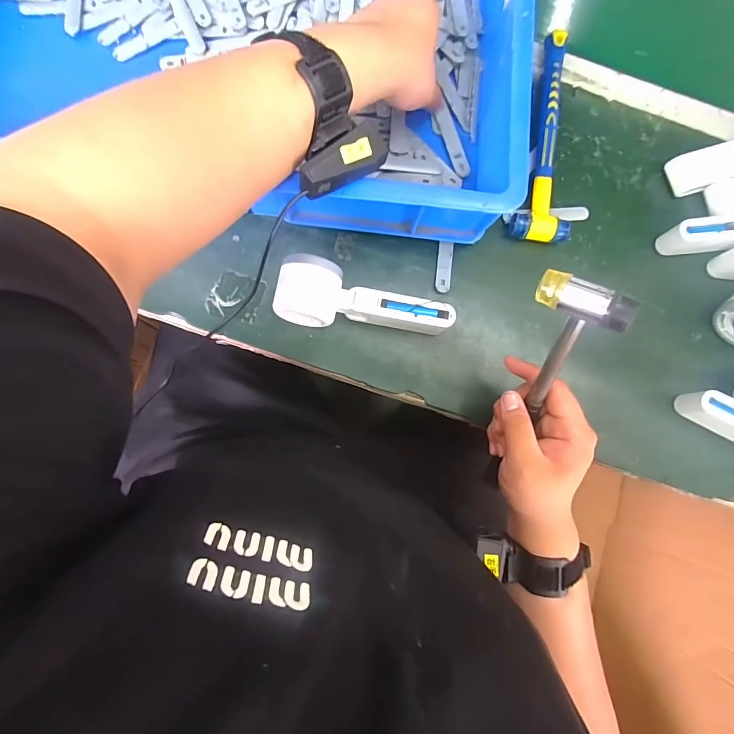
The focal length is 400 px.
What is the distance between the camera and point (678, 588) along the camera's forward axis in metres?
0.885

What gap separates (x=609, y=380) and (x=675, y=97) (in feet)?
1.140

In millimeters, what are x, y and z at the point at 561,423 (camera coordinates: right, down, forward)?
(160, 46, 328)

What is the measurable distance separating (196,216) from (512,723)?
367 millimetres

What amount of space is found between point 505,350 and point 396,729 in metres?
0.323

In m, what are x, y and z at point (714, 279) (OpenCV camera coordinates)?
(0.378, -0.096, 0.436)

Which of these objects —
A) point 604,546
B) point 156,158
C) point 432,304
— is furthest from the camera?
point 604,546

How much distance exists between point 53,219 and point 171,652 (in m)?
0.204

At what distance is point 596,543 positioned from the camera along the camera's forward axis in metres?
1.108

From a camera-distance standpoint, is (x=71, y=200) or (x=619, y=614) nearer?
(x=71, y=200)

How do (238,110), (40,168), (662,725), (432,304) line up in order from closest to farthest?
(40,168) < (238,110) < (432,304) < (662,725)

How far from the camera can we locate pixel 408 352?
0.407 meters

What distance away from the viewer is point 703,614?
82.3 centimetres

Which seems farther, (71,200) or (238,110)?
(238,110)

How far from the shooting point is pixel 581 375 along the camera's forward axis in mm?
415

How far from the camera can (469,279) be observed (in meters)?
0.432

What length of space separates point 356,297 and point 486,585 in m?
0.269

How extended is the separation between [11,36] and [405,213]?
450mm

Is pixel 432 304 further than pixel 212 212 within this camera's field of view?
Yes

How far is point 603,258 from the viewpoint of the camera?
0.442 metres

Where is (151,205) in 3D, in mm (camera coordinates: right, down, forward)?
(-126, -94, 234)

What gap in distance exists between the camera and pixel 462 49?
0.435 meters

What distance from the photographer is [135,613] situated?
0.158 metres
